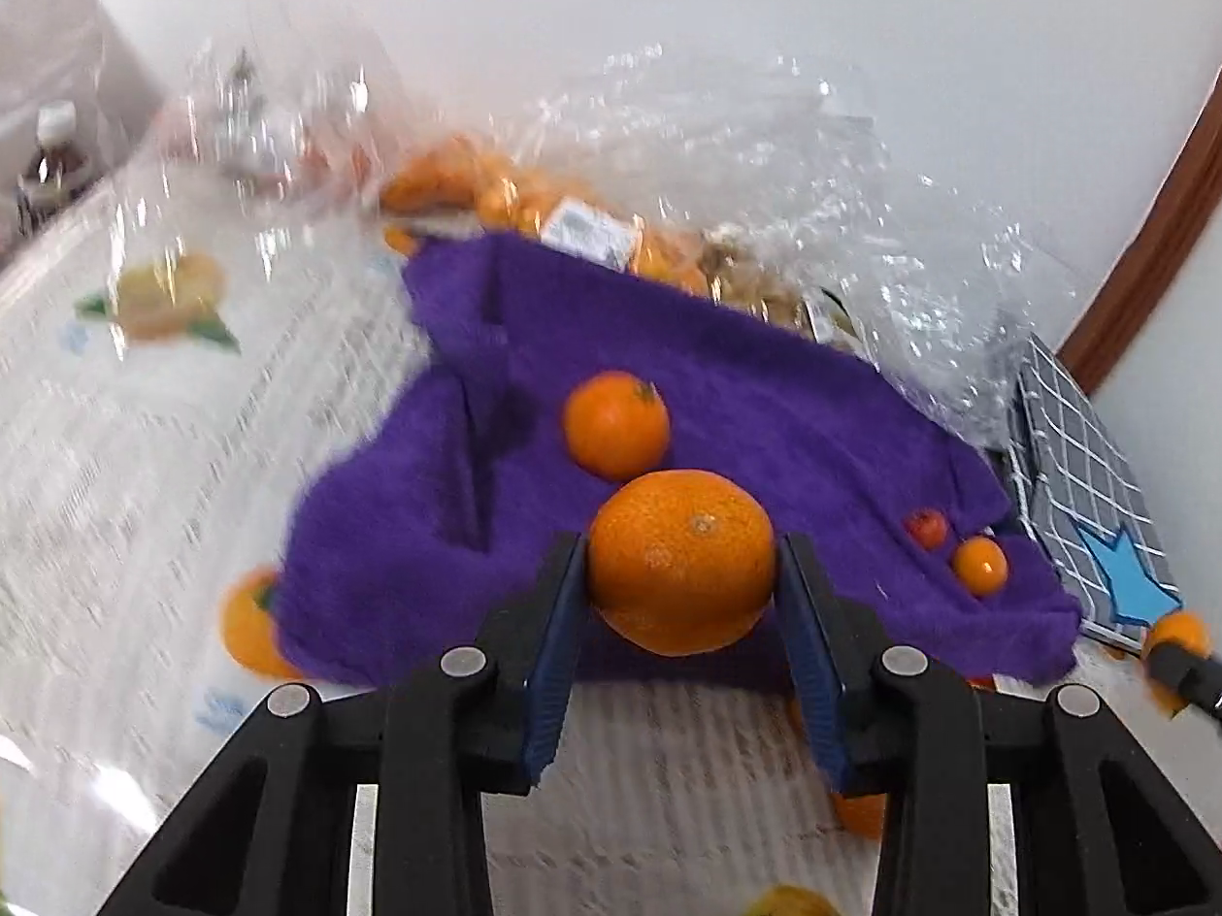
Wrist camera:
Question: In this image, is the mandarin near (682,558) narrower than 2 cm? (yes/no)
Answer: No

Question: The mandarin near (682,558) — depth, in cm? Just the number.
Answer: 10.6

